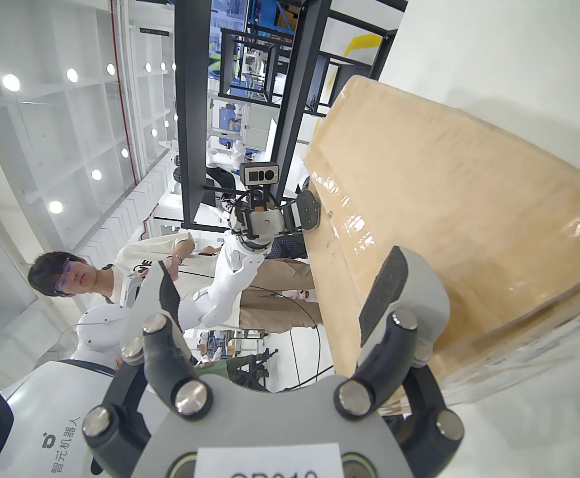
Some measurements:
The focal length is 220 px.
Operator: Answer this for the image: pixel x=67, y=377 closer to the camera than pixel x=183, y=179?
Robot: Yep.
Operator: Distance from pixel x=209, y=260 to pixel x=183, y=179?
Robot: 0.39 m.
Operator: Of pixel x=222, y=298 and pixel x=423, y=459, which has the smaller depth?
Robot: Pixel x=423, y=459.
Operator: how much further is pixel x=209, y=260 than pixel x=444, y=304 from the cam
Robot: 0.90 m.
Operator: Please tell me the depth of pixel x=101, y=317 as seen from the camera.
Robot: 0.48 m.
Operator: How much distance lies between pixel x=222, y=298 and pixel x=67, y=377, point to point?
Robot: 0.33 m.
